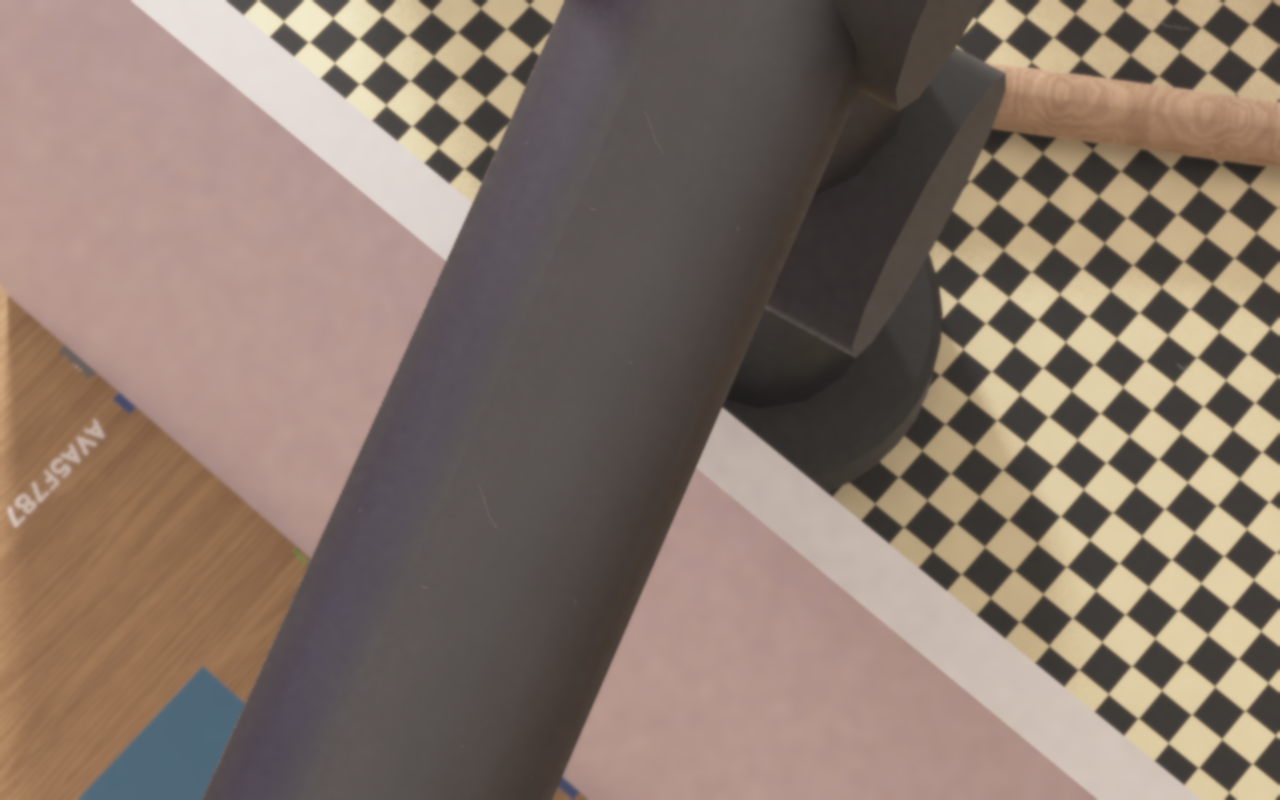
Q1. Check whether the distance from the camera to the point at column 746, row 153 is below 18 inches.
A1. no

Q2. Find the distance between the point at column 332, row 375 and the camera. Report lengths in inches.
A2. 47.4 inches

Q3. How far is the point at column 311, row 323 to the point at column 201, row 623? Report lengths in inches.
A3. 23.7 inches

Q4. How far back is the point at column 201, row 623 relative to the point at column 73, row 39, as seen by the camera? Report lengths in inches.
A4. 26.1 inches

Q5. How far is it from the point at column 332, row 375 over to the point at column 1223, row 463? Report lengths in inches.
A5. 14.5 inches

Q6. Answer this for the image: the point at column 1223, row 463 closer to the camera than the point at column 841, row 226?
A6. no

